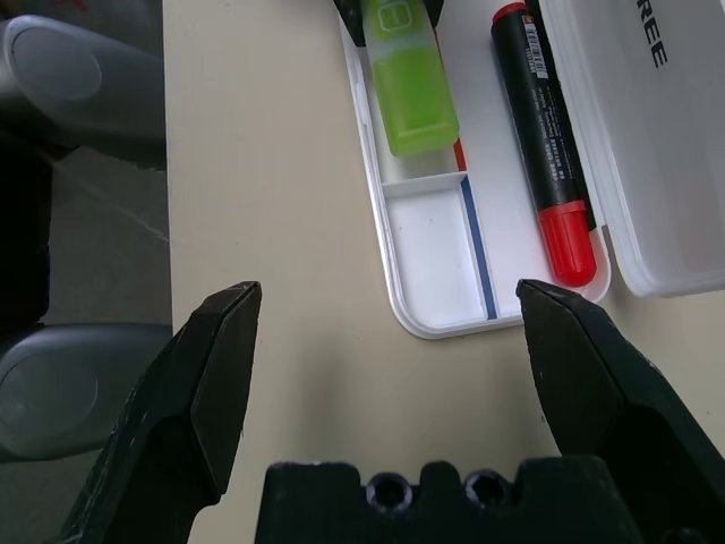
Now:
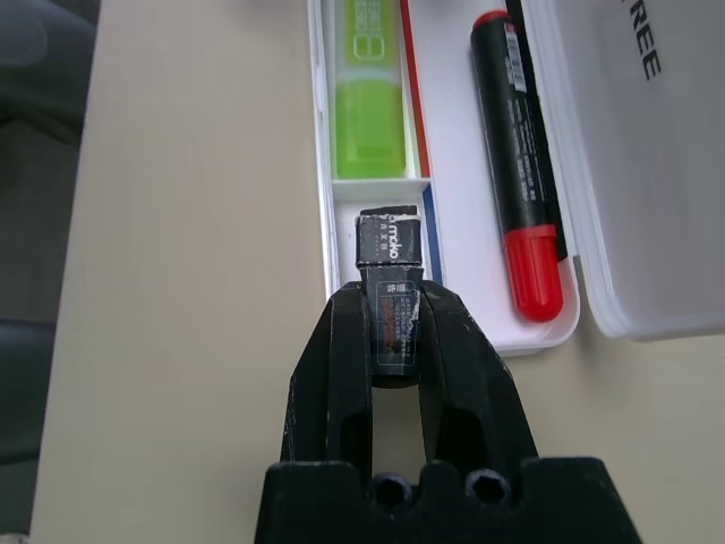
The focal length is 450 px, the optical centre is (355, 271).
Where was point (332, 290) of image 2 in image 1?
[392, 280]
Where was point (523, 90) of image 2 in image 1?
[545, 77]
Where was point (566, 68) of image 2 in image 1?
[584, 55]
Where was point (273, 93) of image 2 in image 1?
[319, 108]
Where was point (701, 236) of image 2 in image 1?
[708, 207]
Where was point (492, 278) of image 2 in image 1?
[530, 252]
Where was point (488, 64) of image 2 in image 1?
[510, 56]
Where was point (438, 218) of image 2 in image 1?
[477, 204]
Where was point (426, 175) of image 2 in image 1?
[462, 168]
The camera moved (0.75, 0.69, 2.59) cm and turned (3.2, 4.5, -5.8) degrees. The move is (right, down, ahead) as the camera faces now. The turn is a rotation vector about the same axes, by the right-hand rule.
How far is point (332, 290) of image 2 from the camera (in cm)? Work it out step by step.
Match in image 1: (392, 280)
Lens distortion: small
Without the rotation = (392, 280) rotated by (-3.2, -4.5, 5.8) degrees = (354, 307)
Parallax in x = 354 − 332 = 22 px
Pixels from centre = 354 − 355 = -1 px
Depth = (focal length × move right − pixels from centre × move ahead) / parallax = (450 × 0.75 − (-1) × 2.59) / 22 = (337.5 − (-2.59)) / 22 = 340.09 / 22 = 15.5 cm
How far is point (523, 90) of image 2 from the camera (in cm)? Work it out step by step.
Match in image 1: (545, 77)
Lens distortion: small
Without the rotation = (545, 77) rotated by (-3.2, -4.5, 5.8) degrees = (517, 129)
Parallax in y = 129 − 90 = 39 px
Pixels from centre = 129 − 271 = -142 px
Depth = (focal length × move down − pixels from centre × move ahead) / parallax = (450 × 0.69 − (-142) × 2.59) / 39 = (310.5 − (-367.78)) / 39 = 678.28 / 39 = 17.4 cm
